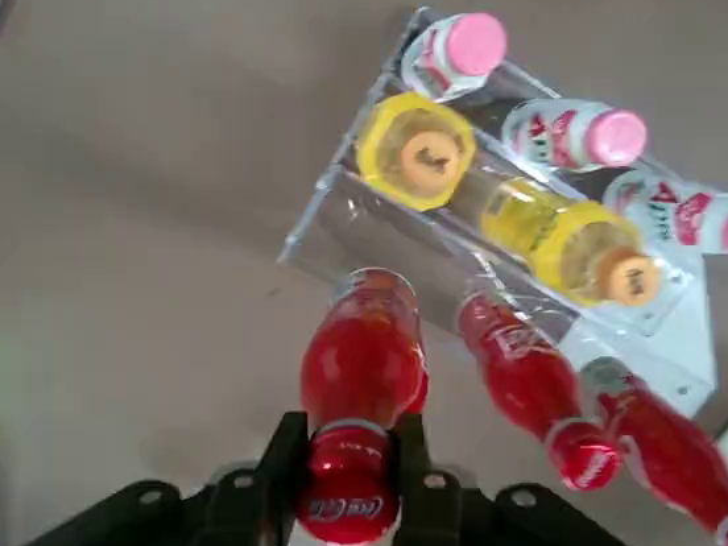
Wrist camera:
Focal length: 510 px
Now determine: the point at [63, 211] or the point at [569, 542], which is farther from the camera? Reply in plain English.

Ranking the point at [63, 211] and the point at [569, 542] by depth, the farther comes out as the point at [63, 211].

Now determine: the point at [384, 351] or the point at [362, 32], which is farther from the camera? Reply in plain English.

Ranking the point at [384, 351] and the point at [362, 32] by depth, the farther comes out as the point at [362, 32].

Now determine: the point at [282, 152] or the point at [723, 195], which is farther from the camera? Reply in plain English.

Ranking the point at [282, 152] and the point at [723, 195] by depth, the farther comes out as the point at [282, 152].

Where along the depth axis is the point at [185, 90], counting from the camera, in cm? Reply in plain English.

The range from the camera to the point at [185, 90] is 52.9cm.

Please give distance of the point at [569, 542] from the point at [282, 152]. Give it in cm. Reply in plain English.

The distance of the point at [569, 542] from the point at [282, 152] is about 50.7cm.

